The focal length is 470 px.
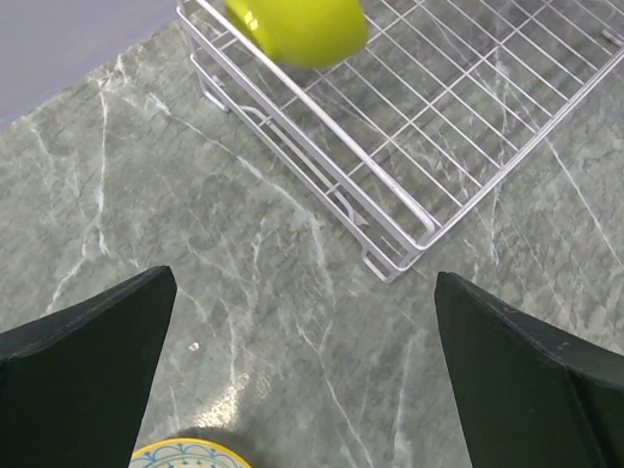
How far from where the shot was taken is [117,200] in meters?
0.416

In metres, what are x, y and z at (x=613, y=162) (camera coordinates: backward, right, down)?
(-0.457, 0.302, -0.072)

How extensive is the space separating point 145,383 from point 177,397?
26.1cm

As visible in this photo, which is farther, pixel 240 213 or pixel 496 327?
pixel 240 213

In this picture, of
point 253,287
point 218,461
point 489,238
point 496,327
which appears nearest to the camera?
point 496,327

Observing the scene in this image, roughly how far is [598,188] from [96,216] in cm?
46.9

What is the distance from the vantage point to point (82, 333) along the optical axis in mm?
95

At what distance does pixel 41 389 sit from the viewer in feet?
0.266

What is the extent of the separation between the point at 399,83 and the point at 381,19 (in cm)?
8.3

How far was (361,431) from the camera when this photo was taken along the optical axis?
14.44 inches

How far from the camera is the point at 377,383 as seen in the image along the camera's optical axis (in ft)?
1.243

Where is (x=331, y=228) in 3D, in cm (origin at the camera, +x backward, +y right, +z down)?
(-41.9, 1.7, -0.5)

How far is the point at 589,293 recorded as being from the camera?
0.412 m

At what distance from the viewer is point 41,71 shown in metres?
0.426

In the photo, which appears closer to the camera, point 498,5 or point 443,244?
point 443,244

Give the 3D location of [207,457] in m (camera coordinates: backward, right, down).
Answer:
(-0.323, -0.071, 0.153)

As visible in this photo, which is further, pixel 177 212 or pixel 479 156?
pixel 479 156

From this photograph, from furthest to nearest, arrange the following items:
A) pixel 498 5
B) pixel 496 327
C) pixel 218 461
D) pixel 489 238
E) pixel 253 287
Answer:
pixel 498 5
pixel 489 238
pixel 253 287
pixel 218 461
pixel 496 327

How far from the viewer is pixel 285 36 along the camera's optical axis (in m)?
0.278

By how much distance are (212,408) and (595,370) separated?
0.339 m

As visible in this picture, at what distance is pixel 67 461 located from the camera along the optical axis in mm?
91

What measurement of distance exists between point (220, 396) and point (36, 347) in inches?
12.09

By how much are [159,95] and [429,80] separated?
0.270 meters
